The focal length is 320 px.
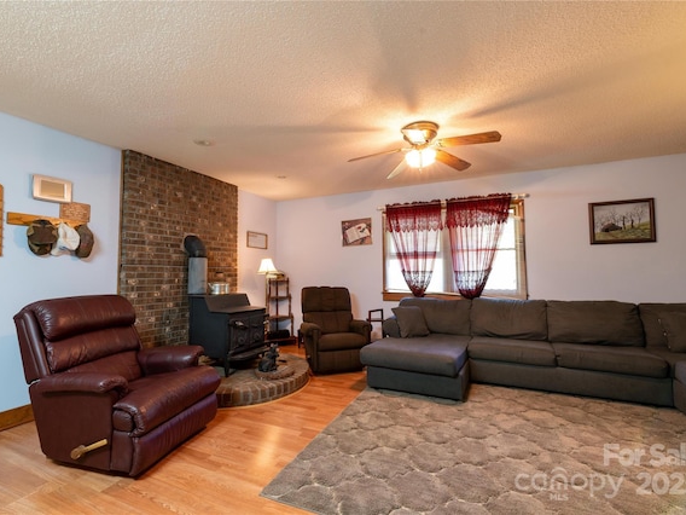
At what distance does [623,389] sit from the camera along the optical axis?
285 centimetres

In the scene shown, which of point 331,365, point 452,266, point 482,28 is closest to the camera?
point 482,28

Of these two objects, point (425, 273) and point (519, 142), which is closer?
point (519, 142)

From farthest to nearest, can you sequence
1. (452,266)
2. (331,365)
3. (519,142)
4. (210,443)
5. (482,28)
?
(452,266) > (331,365) > (519,142) > (210,443) > (482,28)

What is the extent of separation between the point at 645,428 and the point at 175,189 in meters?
4.94

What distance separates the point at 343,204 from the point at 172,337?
120 inches

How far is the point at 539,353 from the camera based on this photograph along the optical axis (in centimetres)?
311

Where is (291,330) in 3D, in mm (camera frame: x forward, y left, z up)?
(5336, 863, -1221)

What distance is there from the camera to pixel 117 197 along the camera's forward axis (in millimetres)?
3270

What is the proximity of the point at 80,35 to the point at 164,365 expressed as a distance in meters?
2.22

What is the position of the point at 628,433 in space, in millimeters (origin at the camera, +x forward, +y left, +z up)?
(2350, -2092, -1288)

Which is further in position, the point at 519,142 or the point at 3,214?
the point at 519,142

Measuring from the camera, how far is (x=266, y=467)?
2.02 metres

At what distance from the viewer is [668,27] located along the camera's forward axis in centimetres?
167

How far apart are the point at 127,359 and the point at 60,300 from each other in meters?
0.65

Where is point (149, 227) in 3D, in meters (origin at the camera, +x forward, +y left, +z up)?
(3.47, 2.12, 0.32)

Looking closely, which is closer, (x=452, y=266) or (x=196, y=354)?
(x=196, y=354)

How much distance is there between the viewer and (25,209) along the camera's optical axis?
104 inches

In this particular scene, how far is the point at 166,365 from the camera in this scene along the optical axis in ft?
8.37

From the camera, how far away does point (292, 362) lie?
3841 millimetres

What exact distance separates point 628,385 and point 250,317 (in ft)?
12.1

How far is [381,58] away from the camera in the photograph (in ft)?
6.21

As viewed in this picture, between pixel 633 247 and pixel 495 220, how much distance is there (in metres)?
1.48
